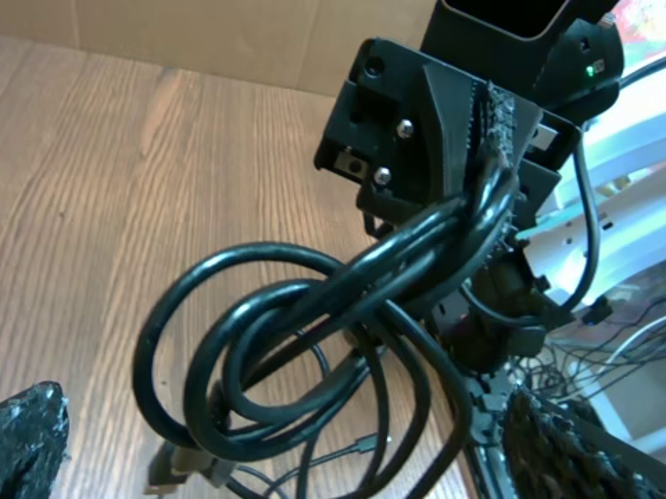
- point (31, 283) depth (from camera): 43.2 cm
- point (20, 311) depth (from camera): 41.0 cm
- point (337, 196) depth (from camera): 67.6 cm
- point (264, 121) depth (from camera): 74.8 cm
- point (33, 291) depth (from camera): 42.7 cm
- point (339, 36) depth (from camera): 77.8 cm
